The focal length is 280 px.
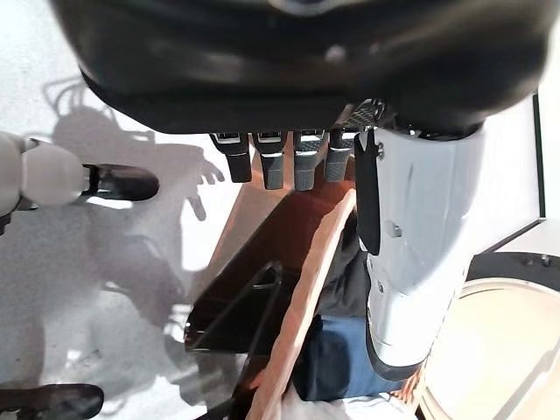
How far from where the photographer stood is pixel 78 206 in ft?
1.57

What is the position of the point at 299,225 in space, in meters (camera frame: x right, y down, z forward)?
(0.015, 0.027, 0.386)

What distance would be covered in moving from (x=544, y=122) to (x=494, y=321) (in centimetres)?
129.3

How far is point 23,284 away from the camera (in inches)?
17.63

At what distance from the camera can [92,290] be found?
494mm

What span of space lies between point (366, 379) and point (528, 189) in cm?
146.0

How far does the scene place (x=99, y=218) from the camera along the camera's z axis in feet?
1.62

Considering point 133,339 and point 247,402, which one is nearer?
point 247,402

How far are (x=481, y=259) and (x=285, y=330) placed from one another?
374 millimetres

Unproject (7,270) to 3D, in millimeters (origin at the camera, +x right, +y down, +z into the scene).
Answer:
(-437, 102, 438)

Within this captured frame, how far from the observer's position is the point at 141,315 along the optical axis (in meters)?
0.53

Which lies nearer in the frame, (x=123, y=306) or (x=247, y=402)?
(x=247, y=402)

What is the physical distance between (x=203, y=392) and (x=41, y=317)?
1.098 ft

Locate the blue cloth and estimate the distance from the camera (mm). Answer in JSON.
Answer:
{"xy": [337, 367], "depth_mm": 309}

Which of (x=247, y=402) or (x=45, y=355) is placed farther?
(x=45, y=355)

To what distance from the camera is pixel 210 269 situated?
592mm

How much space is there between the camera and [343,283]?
295 mm

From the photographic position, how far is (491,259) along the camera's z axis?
18.63 inches
